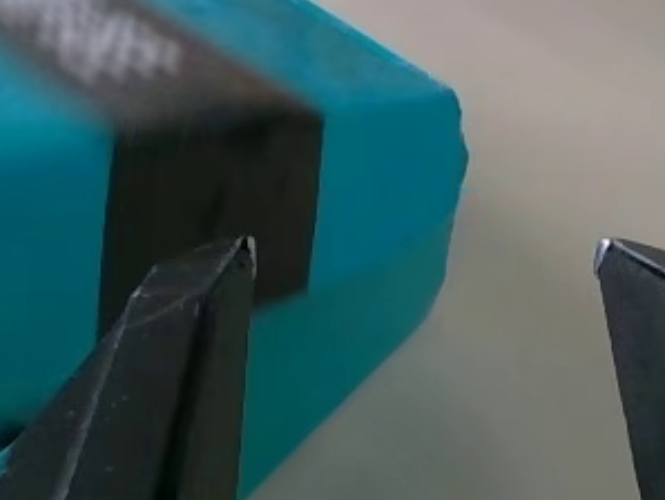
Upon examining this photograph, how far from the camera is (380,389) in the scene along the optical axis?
0.706 feet

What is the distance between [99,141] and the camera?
0.110 meters

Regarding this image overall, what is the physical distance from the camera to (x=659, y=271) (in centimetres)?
8.6

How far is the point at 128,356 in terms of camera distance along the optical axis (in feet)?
0.238

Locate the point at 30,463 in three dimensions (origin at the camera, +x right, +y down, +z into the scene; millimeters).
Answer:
(-23, 16, 67)

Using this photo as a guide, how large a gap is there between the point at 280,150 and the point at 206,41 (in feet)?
0.098

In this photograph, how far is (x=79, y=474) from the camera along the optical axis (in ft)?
0.211

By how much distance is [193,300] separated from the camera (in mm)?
78

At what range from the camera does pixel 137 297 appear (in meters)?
0.080

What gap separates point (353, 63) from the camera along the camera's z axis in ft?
0.514

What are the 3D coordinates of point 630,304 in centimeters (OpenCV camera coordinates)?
(3.2, 0.6, 9.5)

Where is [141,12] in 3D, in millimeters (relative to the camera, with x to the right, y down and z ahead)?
(-33, -41, 152)

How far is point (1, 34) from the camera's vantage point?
13.1cm

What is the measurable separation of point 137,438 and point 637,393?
0.054 metres
